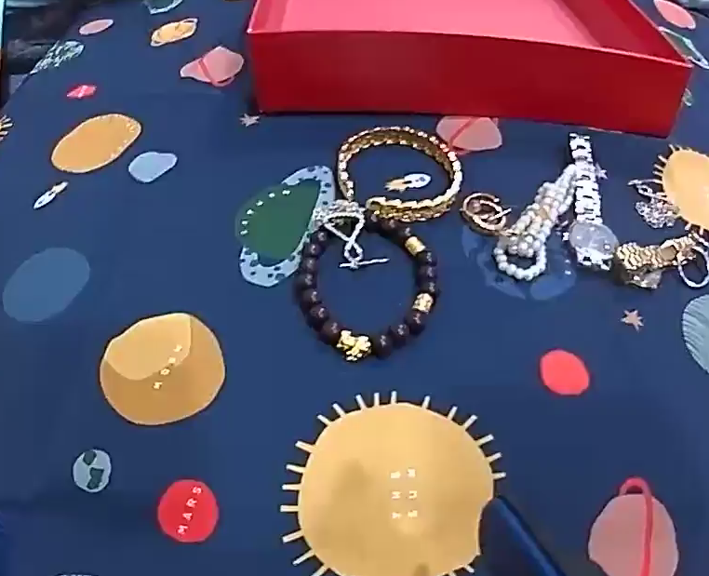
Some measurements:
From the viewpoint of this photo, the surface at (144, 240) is 237 millimeters away.
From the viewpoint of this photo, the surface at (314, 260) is 226 millimeters away.
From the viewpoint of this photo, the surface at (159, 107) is 310 millimeters away.
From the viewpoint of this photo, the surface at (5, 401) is 182 millimeters away.
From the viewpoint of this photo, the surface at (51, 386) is 188 millimeters away.
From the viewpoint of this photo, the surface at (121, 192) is 260 millimeters away.
